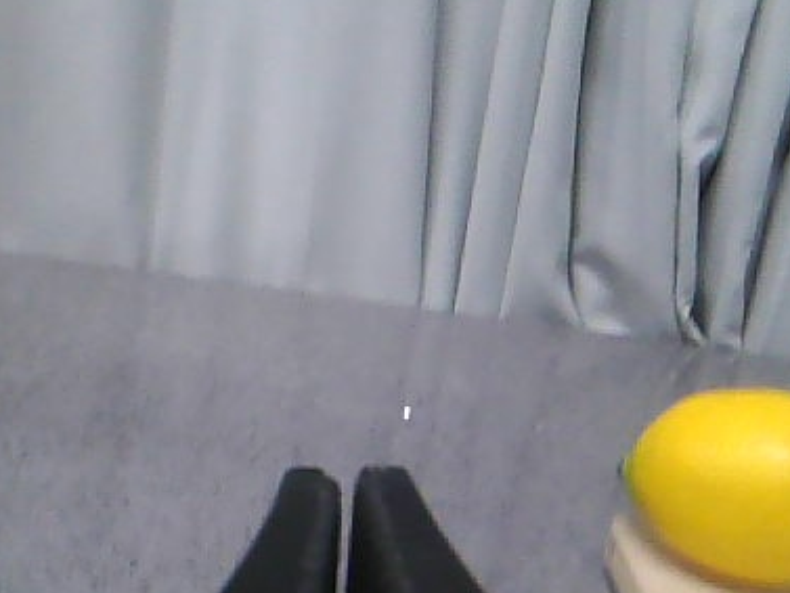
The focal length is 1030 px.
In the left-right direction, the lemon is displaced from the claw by 143 mm to the right.
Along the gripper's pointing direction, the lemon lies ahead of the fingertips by 204 mm.
